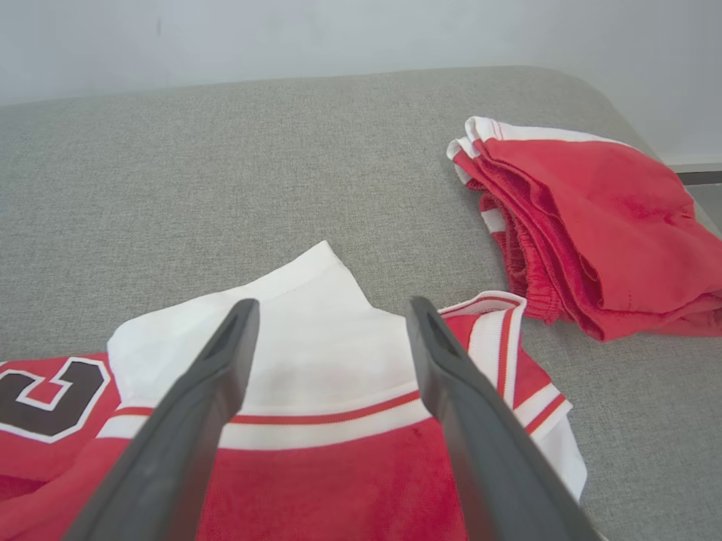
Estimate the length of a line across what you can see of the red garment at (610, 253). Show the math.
Real size: about 18.1 cm
Edge pixels: (471, 118), (694, 335)
Apparent size = sqrt((694 - 471)^2 + (335 - 118)^2) = 311 px
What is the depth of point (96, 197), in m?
0.248
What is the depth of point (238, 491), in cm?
13.9
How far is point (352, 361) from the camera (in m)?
0.176
